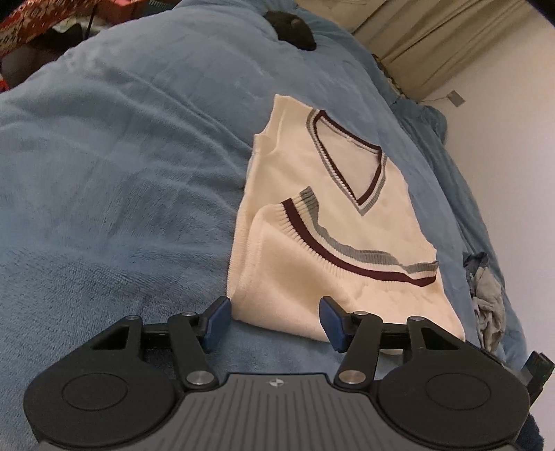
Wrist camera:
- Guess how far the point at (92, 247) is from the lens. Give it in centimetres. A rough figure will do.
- It's roughly 13 centimetres from the lens.
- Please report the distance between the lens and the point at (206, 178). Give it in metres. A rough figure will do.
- The point at (206, 178) sits about 0.23 metres away.
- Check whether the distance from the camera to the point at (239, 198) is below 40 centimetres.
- Yes.
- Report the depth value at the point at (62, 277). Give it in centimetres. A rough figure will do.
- Looks like 11 centimetres.
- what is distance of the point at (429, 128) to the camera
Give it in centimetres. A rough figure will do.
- 131 centimetres or so.
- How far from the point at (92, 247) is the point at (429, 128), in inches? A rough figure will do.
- Straight line: 69 inches.
